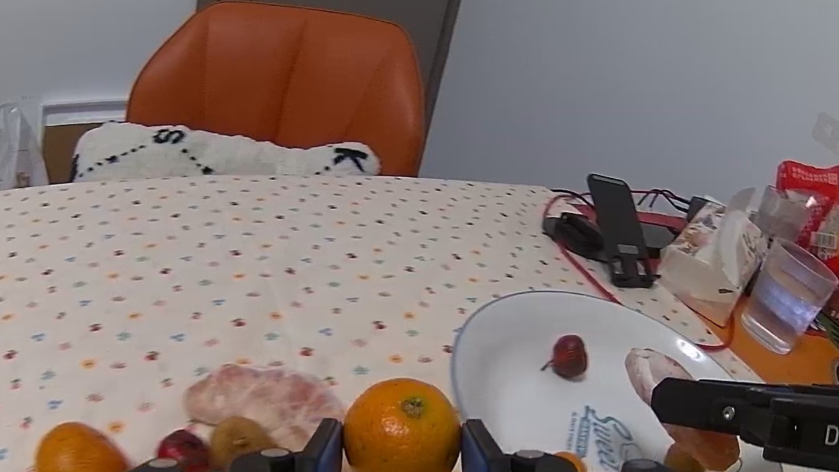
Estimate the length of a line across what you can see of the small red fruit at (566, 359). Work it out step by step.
Actual size ~ 2.7 cm
Endpoints: (561, 376), (575, 335)
Size in the image = sqrt((575 - 561)**2 + (376 - 335)**2) = 43 px
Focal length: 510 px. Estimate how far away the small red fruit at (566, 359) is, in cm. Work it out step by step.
Distance = focal length * actual size / size in the image = 510 * 2.7 / 43 = 32.0 cm
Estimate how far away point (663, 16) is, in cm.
90.4
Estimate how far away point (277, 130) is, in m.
0.787
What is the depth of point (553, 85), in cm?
126.3
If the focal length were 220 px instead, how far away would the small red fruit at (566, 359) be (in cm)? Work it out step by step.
Distance = focal length * actual size / size in the image = 220 * 2.7 / 43 = 13.8 cm
